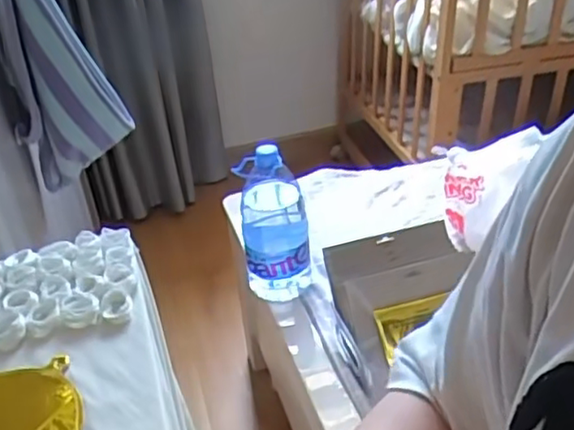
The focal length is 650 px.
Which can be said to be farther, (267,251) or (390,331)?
(267,251)

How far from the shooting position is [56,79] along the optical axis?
807mm

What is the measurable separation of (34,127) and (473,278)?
681 mm

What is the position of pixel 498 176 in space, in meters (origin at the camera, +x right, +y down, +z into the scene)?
(0.325, -0.059, 1.017)

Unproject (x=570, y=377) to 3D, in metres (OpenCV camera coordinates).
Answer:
(0.104, 0.060, 0.241)

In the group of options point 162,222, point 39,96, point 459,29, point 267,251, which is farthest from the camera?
point 162,222

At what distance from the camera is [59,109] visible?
839 millimetres

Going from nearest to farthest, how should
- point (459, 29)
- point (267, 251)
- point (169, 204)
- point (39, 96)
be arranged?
point (39, 96), point (267, 251), point (459, 29), point (169, 204)

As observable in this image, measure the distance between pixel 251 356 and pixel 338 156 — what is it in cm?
92.3

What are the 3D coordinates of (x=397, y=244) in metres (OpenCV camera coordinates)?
(0.156, 0.042, 0.929)

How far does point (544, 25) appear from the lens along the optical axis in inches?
54.87

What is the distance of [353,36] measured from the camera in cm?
208.8

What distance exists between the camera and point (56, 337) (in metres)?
0.508

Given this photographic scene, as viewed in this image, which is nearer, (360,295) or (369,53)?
(360,295)

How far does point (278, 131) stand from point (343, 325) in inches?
52.70

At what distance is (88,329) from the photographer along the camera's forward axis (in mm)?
513

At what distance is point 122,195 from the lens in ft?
6.288

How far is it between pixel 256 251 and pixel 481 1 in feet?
2.429

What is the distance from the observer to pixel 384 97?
71.00 inches

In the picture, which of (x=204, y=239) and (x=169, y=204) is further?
(x=169, y=204)

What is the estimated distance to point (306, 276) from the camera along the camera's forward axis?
3.430ft

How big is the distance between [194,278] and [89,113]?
79.5 cm

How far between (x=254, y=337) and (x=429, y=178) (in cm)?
54.5
